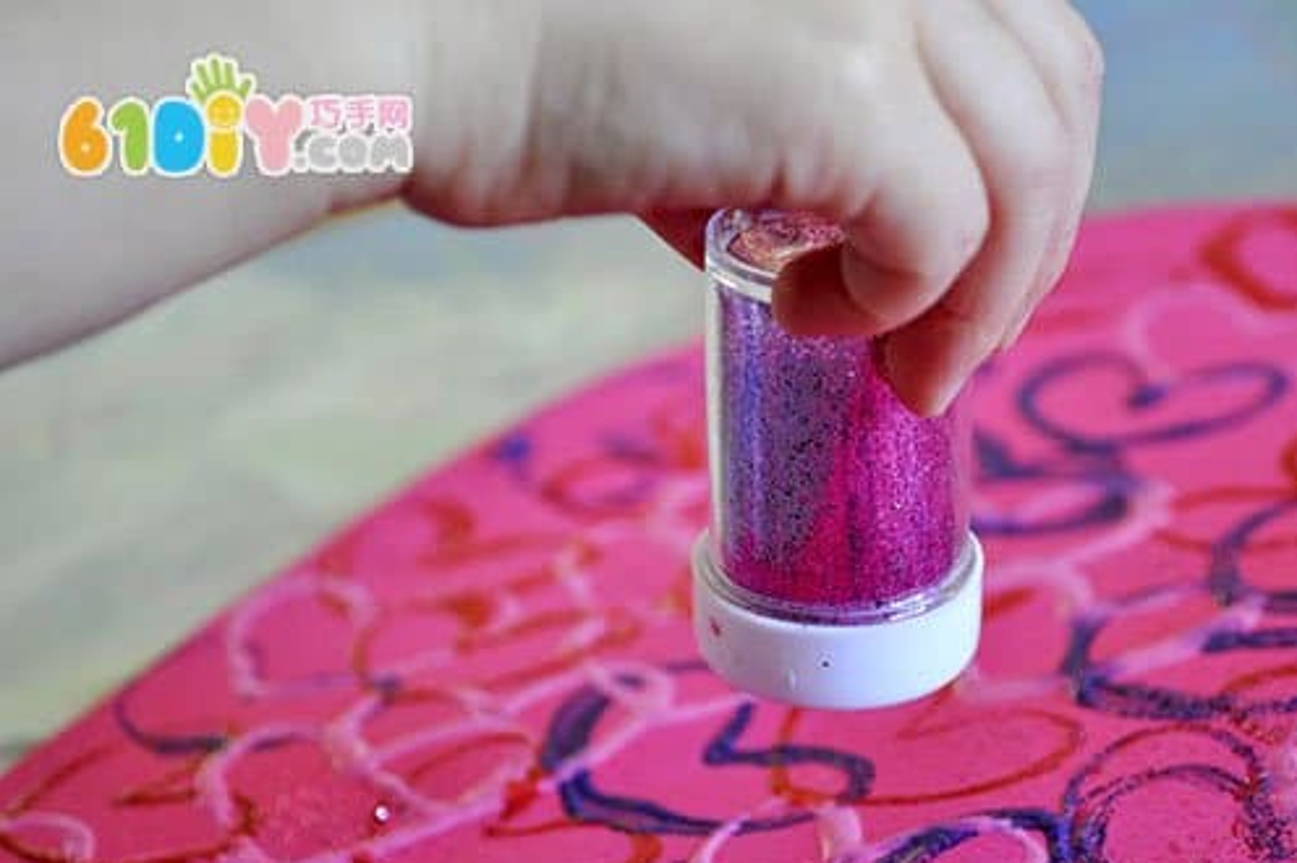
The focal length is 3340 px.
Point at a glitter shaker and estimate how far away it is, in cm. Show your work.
Position in the image: (825, 503)
Edge pixels: (746, 215), (877, 702)
Size in the image = √((877 - 746)² + (702 - 215)²) = 504 px
True size ≈ 6.0 cm
Depth = focal length × true size / size in the image = 3340 × 6.0 / 504 = 39.8 cm
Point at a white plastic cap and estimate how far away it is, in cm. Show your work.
Position in the image: (840, 647)
Edge pixels: (696, 639), (976, 644)
Size in the image = √((976 - 696)² + (644 - 639)²) = 280 px
True size ≈ 3.4 cm
Depth = focal length × true size / size in the image = 3340 × 3.4 / 280 = 40.6 cm
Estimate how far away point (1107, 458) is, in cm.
50.8
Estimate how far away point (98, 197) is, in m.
0.351
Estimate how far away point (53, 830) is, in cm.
44.7
